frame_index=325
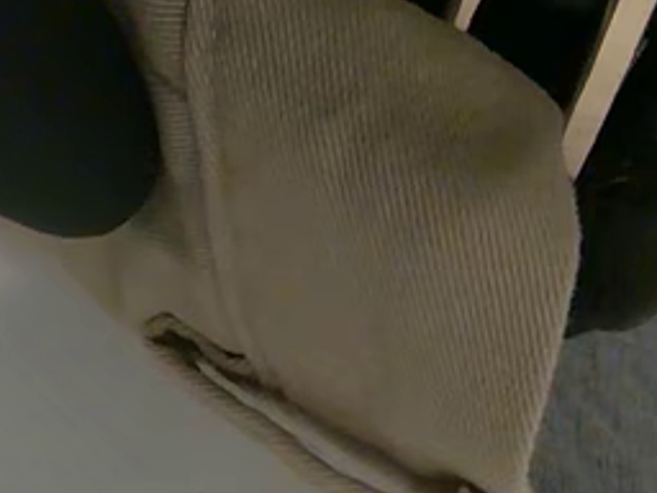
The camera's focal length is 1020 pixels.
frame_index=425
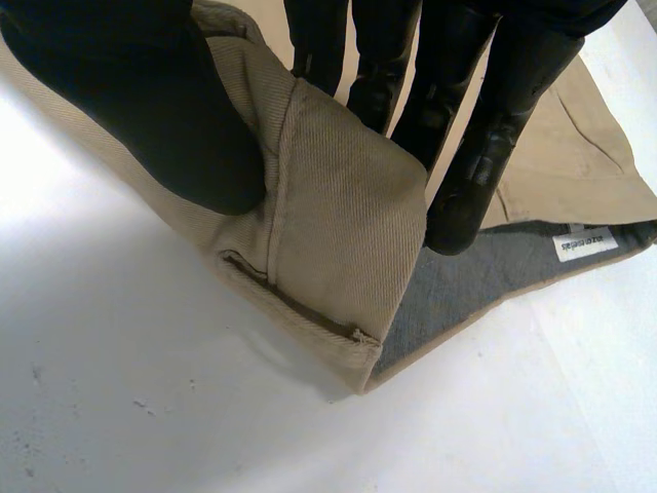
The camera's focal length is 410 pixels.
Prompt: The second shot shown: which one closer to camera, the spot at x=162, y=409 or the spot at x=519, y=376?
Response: the spot at x=162, y=409

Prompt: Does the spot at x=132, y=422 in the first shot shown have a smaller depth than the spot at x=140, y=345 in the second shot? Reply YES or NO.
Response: NO

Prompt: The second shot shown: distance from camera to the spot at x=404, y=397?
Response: roughly 0.171 m

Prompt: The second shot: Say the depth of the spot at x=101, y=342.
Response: roughly 0.130 m

